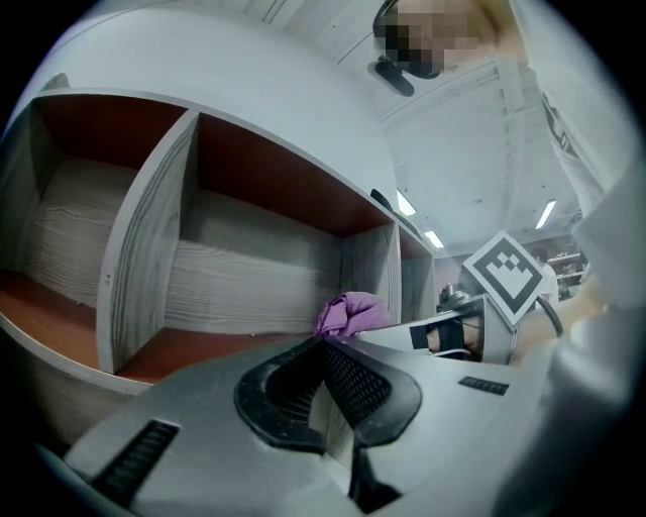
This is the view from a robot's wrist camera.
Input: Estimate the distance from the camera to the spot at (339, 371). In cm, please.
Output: 8.1 centimetres.
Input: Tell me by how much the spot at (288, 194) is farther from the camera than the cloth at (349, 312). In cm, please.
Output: 4.6 centimetres.
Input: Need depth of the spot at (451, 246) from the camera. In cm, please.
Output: 363.3 centimetres.
